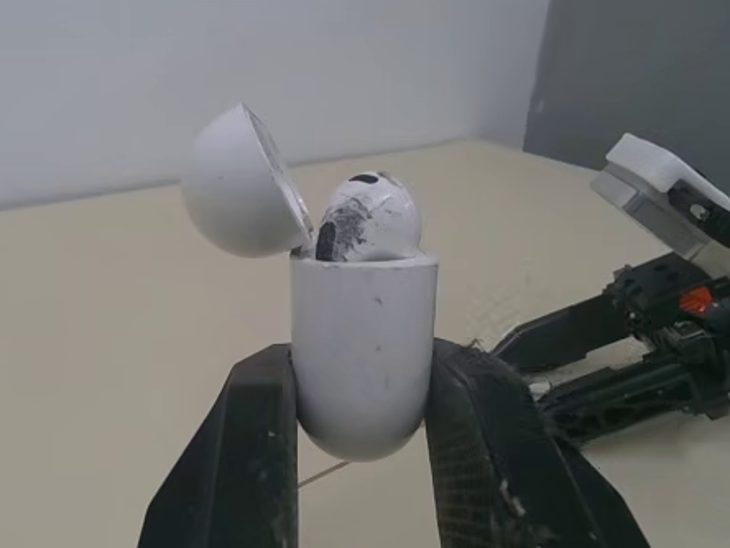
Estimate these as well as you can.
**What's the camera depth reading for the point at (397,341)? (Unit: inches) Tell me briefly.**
Around 3.2 inches.

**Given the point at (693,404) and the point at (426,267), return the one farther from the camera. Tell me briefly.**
The point at (693,404) is further.

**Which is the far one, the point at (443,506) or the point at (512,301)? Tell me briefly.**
Looks like the point at (512,301).

